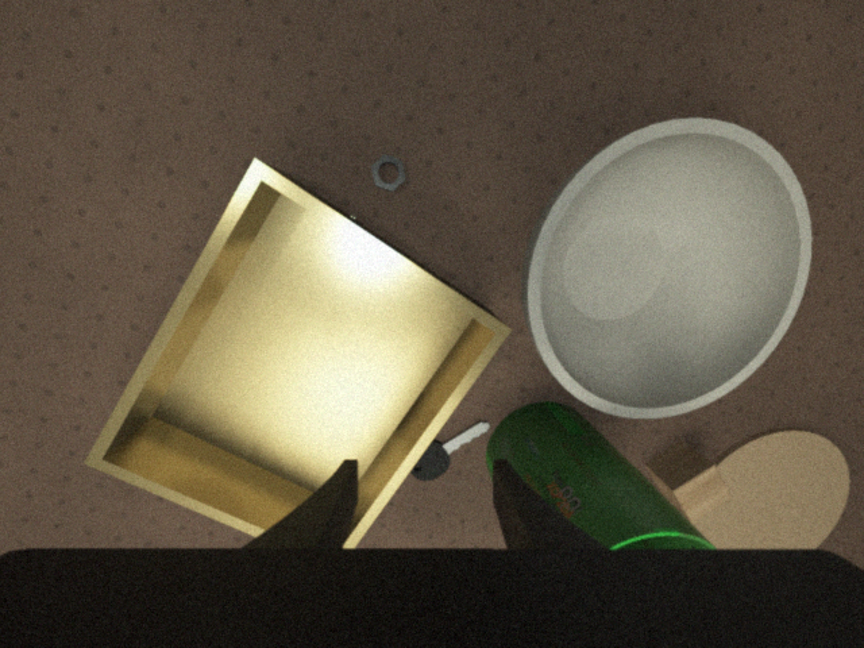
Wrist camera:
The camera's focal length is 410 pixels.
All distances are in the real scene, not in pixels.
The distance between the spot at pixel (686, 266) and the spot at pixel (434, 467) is 15.7 centimetres.
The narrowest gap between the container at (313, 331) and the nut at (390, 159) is 1.6 centimetres.
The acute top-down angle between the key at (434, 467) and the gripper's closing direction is 32°.
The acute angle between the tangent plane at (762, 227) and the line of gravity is 20°.
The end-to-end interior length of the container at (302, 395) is 12.0 centimetres.
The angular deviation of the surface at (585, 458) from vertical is 0°.
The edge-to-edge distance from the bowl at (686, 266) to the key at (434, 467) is 5.0 centimetres.
